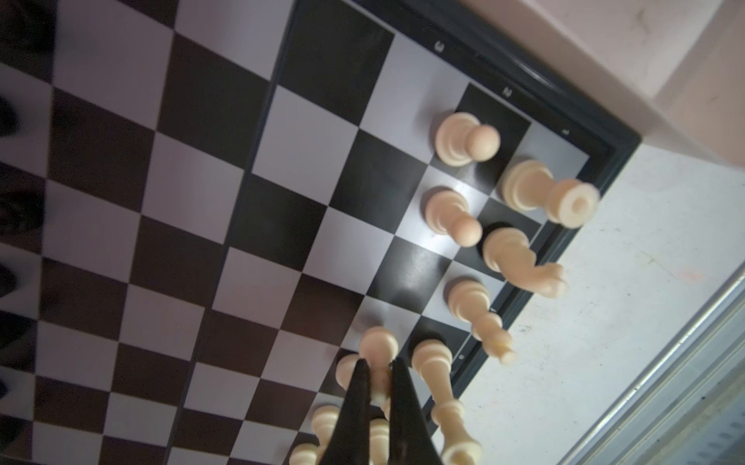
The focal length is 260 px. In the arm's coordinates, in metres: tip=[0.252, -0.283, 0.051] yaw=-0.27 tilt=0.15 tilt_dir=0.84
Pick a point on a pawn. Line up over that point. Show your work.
Pawn: at (466, 141)
Going straight down, the gripper lands at: (369, 351)
Gap right in the image ~ 0.026 m
Gap up in the image ~ 0.077 m
Image right, in the arm's axes = (cos(yaw), sin(yaw)) = (cos(-0.27), sin(-0.27)) = (0.964, -0.267)
Image up, in the arm's axes = (-sin(yaw), cos(yaw)) = (0.267, 0.964)
Move = gap right * image right + gap up * image up = 0.026 * (0.964, -0.267) + 0.077 * (0.267, 0.964) = (0.046, 0.067) m
Goal = tip + move = (0.252, -0.283) + (0.046, 0.067) = (0.298, -0.216) m
Distance to move = sqrt(0.046**2 + 0.067**2) = 0.081 m
Lined up before the move (within 0.02 m)? 0.081 >= 0.02, so no
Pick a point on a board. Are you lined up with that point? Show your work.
Board: at (221, 146)
Going straight down, the gripper lands at: (369, 351)
Gap right in the image ~ -0.047 m
Gap up in the image ~ 0.075 m
Image right, in the arm's axes = (cos(yaw), sin(yaw)) = (cos(-0.27), sin(-0.27)) = (0.964, -0.267)
Image up, in the arm's axes = (-sin(yaw), cos(yaw)) = (0.267, 0.964)
Move = gap right * image right + gap up * image up = -0.047 * (0.964, -0.267) + 0.075 * (0.267, 0.964) = (-0.025, 0.085) m
Goal = tip + move = (0.252, -0.283) + (-0.025, 0.085) = (0.227, -0.198) m
Distance to move = sqrt((-0.025)**2 + 0.085**2) = 0.089 m
Lined up (within 0.02 m)? 0.089 >= 0.02, so no
